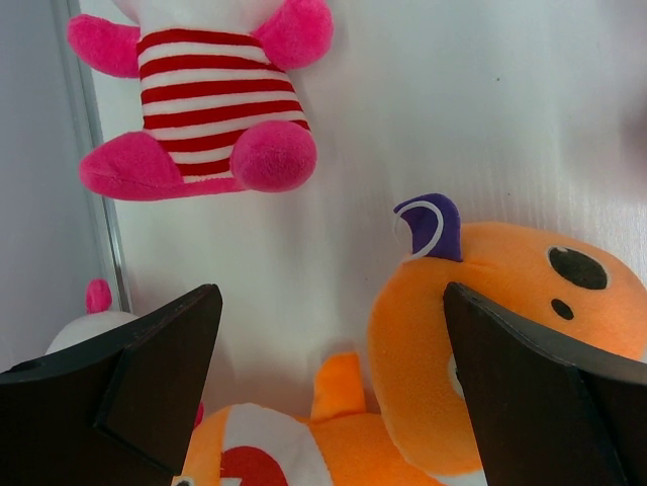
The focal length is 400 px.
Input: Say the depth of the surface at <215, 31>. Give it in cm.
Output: 18.4 centimetres
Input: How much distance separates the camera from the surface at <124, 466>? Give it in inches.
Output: 3.3 inches
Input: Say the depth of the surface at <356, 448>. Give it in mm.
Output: 200 millimetres
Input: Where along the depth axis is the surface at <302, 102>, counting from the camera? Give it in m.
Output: 0.238 metres
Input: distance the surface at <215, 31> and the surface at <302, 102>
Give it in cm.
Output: 6.7 centimetres
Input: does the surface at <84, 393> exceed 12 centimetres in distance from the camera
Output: no
